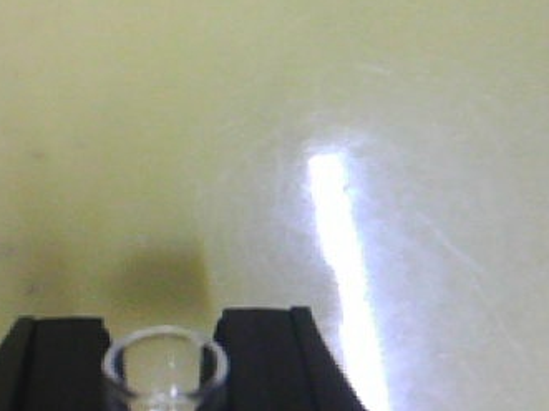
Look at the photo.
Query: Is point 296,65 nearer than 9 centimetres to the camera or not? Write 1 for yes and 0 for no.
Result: 0
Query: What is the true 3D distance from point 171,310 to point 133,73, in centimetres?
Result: 4.7 centimetres.
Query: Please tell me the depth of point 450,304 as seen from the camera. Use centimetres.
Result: 17.3 centimetres.
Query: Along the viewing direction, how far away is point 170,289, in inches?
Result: 6.2 inches.
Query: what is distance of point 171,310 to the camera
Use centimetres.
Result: 15.9 centimetres.
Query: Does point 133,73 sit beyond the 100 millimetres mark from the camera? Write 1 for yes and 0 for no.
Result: 1
